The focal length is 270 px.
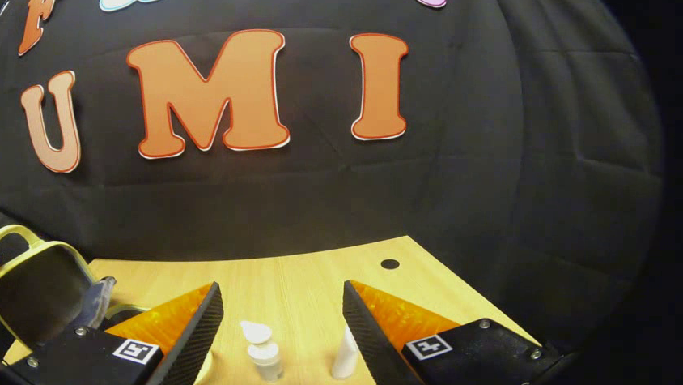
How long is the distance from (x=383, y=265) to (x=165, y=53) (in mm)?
834

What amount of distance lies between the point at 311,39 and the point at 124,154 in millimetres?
556

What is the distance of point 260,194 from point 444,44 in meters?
0.738

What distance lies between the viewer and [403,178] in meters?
0.771

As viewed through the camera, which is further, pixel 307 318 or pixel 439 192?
pixel 439 192

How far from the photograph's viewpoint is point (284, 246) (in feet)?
2.417

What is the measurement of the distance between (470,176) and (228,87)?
772mm

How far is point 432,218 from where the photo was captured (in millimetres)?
894

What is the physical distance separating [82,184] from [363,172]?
0.789 m

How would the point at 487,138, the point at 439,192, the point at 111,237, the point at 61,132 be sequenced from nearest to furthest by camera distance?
1. the point at 61,132
2. the point at 111,237
3. the point at 487,138
4. the point at 439,192

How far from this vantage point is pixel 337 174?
685 mm

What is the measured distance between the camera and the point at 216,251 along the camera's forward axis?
0.673 m

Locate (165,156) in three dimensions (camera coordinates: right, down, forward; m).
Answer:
(-0.401, -0.092, 0.496)

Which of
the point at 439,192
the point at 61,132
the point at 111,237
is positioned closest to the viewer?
the point at 61,132

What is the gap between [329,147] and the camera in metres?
0.642

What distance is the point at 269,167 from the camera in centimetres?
60.9

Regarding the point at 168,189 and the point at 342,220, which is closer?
the point at 168,189

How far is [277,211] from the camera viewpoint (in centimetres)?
67.6

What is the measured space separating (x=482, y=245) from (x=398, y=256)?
35.9cm

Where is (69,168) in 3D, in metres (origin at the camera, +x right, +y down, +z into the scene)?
(-0.685, -0.052, 0.393)

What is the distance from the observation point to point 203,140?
1.692 feet

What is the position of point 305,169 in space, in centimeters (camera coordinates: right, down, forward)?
(-8.9, -6.4, 64.7)

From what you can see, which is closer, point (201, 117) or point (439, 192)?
point (201, 117)
